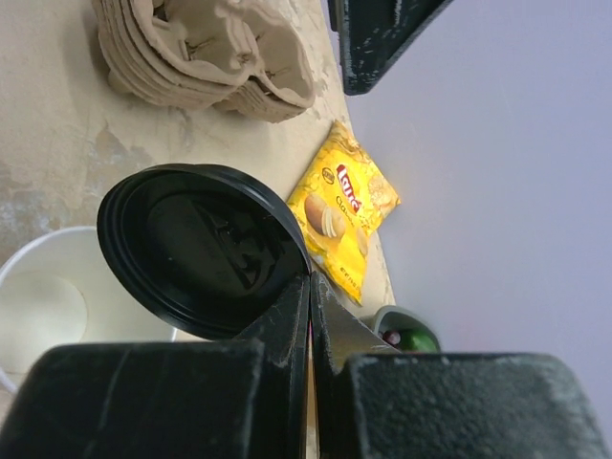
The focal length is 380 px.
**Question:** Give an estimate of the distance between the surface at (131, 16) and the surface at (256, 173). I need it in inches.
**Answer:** Best guess: 8.2 in.

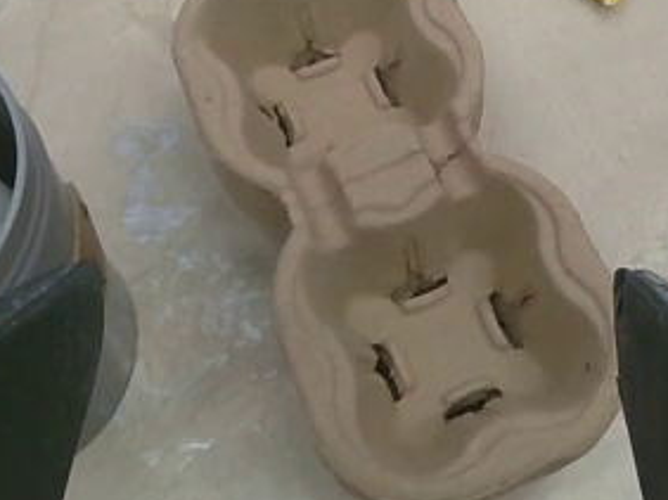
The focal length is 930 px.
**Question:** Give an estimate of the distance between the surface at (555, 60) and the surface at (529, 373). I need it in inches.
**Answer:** Best guess: 6.6 in.

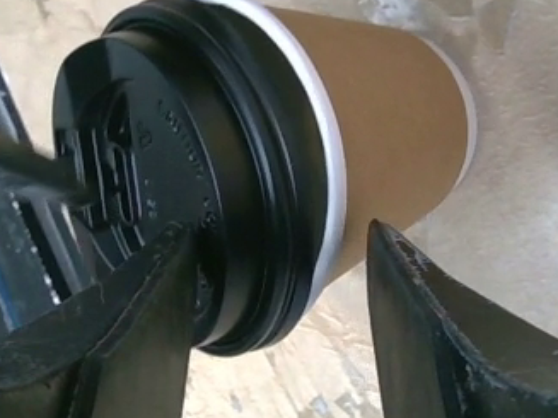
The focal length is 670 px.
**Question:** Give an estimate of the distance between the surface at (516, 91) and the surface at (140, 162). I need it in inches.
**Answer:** Best guess: 4.5 in.

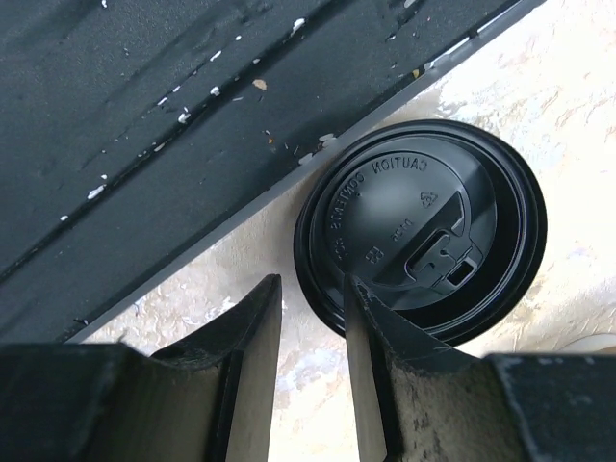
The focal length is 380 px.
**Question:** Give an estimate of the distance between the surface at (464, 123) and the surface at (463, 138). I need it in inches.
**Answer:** Best guess: 0.2 in.

